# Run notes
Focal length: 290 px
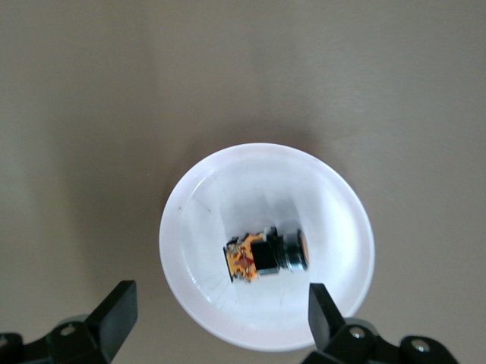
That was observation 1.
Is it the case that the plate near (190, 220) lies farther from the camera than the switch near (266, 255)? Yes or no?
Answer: Yes
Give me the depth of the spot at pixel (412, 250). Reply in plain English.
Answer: The z-distance from the camera to the spot at pixel (412, 250) is 248 millimeters.
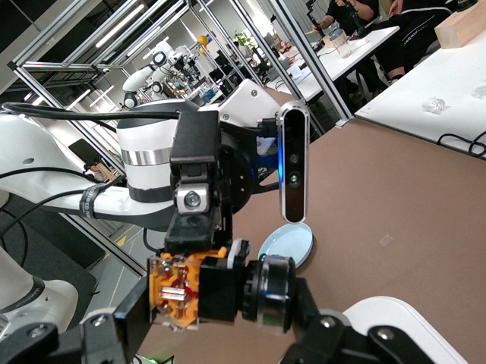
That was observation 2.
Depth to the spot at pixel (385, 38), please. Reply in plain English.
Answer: Looking through the camera, the spot at pixel (385, 38) is about 1807 millimeters away.
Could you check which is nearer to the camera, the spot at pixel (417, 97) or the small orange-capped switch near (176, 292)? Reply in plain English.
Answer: Checking the spot at pixel (417, 97) against the small orange-capped switch near (176, 292), the one with less depth is the small orange-capped switch near (176, 292).
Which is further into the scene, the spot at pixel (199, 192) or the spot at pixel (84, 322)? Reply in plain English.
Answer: Of the spot at pixel (199, 192) and the spot at pixel (84, 322), the one farther from the camera is the spot at pixel (199, 192).
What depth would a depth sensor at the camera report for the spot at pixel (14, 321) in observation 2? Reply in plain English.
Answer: The camera is separated from the spot at pixel (14, 321) in observation 2 by 593 millimeters.
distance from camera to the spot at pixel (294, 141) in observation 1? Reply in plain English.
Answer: The depth at the spot at pixel (294, 141) in observation 1 is 254 millimeters.
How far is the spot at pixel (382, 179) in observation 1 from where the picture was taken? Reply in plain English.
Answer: Looking through the camera, the spot at pixel (382, 179) in observation 1 is about 245 millimeters away.
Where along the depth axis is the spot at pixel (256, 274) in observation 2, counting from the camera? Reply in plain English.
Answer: The spot at pixel (256, 274) in observation 2 sits 127 millimeters from the camera.
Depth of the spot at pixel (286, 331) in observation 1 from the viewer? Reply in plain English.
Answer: The z-distance from the camera to the spot at pixel (286, 331) in observation 1 is 269 millimeters.
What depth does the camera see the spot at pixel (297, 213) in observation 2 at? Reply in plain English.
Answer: From the lens, the spot at pixel (297, 213) in observation 2 is about 230 millimeters away.
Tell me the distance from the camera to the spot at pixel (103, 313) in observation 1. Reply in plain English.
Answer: The image puts the spot at pixel (103, 313) in observation 1 at a depth of 119 millimeters.
